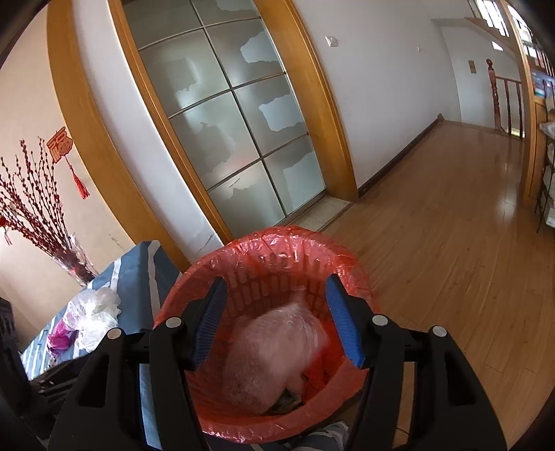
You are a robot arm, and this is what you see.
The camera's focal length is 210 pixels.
Need depth of the point at (315, 189) from the camera. -> About 1736 millimeters.
Measured from the camera, is the point at (344, 138) farther than the point at (436, 99)? (yes/no) -> No.
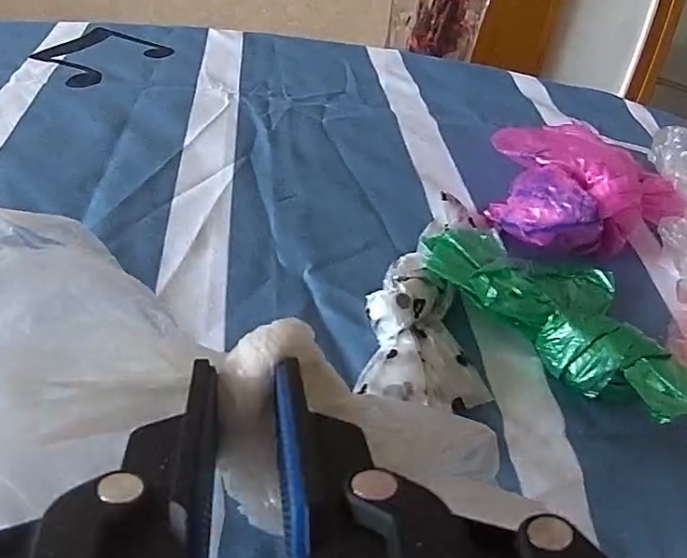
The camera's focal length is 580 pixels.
Need depth of the point at (588, 310) from the camera. -> About 254 millimeters.
Measured from the camera, is the point at (343, 326) farther than the point at (546, 500)? (yes/no) -> Yes.
